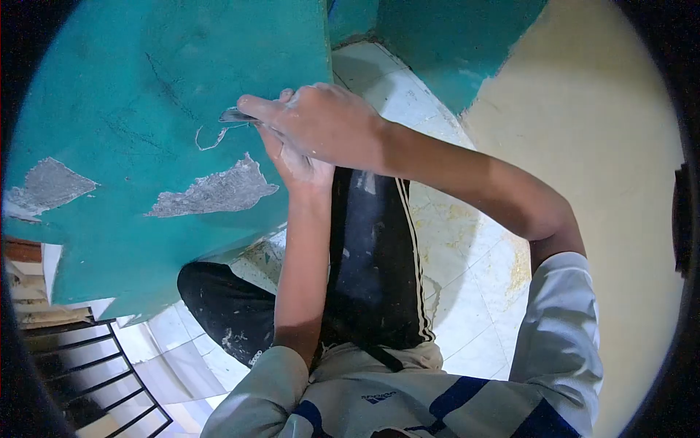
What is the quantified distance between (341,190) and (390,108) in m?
0.65

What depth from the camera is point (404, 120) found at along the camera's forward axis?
849 mm

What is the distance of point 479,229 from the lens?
2.612 feet

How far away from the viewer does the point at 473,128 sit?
2.559 ft

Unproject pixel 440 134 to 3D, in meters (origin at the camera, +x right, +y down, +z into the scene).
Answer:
(0.395, -0.368, 0.849)

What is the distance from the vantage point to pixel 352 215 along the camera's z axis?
15.81 inches

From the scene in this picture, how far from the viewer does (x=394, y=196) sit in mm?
401

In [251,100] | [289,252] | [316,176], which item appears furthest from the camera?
[289,252]

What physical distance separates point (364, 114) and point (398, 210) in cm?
23.6

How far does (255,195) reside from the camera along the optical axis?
1.381 ft

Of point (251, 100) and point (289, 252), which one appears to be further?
point (289, 252)

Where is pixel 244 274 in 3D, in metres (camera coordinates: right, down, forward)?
(-0.397, 0.205, 0.784)

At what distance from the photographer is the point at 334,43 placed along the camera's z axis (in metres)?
0.90

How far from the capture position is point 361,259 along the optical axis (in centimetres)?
39.8

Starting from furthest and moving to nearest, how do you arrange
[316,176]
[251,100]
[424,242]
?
[424,242], [316,176], [251,100]

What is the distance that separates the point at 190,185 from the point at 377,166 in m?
0.25

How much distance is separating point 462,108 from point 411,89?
0.825 ft

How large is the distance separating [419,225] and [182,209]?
28.91 inches

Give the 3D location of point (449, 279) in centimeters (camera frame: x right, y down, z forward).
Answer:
(38.5, 21.9, 77.0)

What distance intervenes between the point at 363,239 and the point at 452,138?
28.74 inches

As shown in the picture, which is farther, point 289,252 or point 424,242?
point 424,242

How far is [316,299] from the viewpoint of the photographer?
1.039 ft
